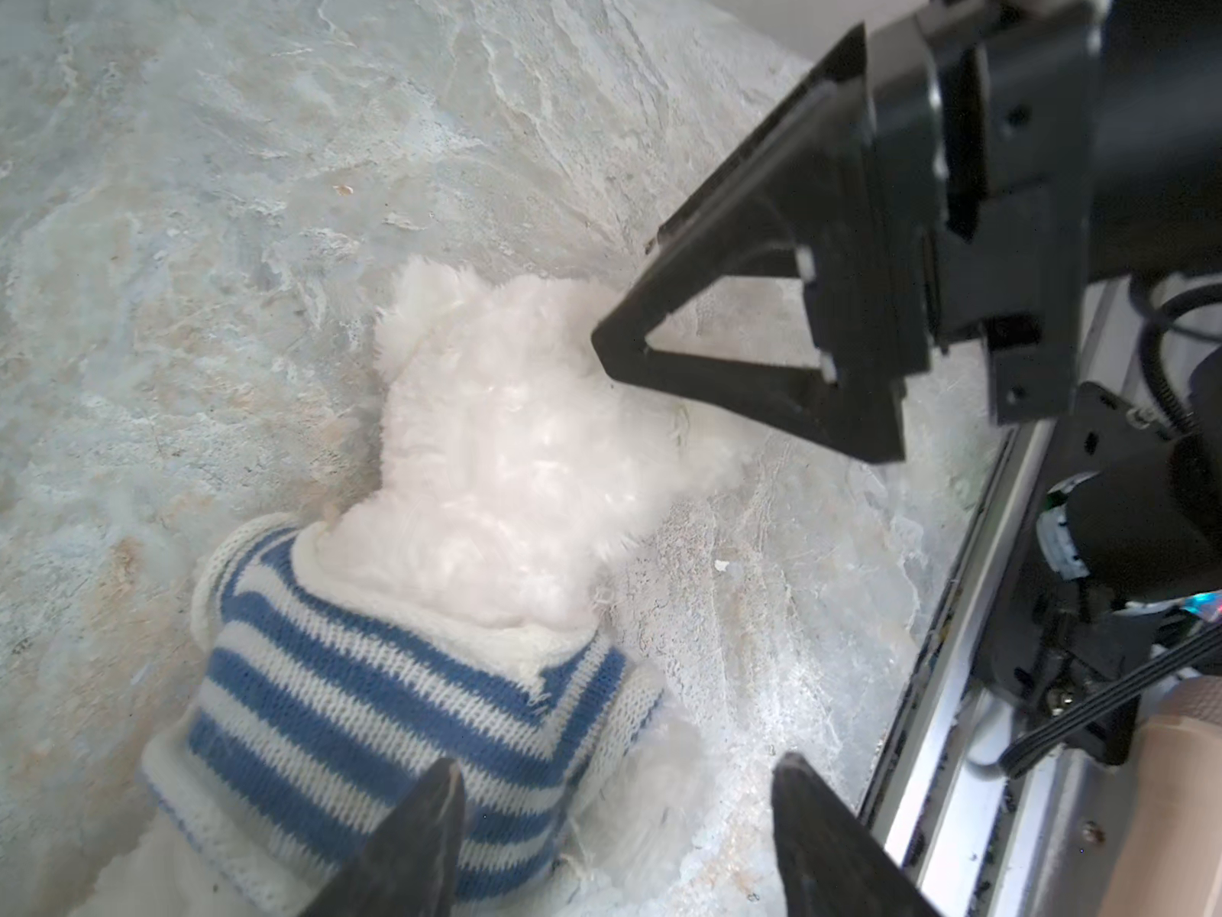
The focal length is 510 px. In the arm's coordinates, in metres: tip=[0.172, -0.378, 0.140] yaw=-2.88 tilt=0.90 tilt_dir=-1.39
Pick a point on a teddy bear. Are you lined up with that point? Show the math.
Teddy bear: pixel (528, 444)
Going straight down, the gripper lands at: (589, 767)
Gap right in the image ~ -0.023 m
Gap up in the image ~ 0.086 m
Image right, in the arm's axes = (cos(yaw), sin(yaw)) = (cos(-2.88), sin(-2.88)) = (-0.966, -0.259)
Image up, in the arm's axes = (-sin(yaw), cos(yaw)) = (0.259, -0.966)
Move = gap right * image right + gap up * image up = -0.023 * (-0.966, -0.259) + 0.086 * (0.259, -0.966) = (0.044, -0.077) m
Target = tip + move = (0.172, -0.378) + (0.044, -0.077) = (0.216, -0.455) m
Distance to move = sqrt(0.044**2 + (-0.077)**2) = 0.089 m
Lined up (within 0.02 m)? 0.089 >= 0.02, so no
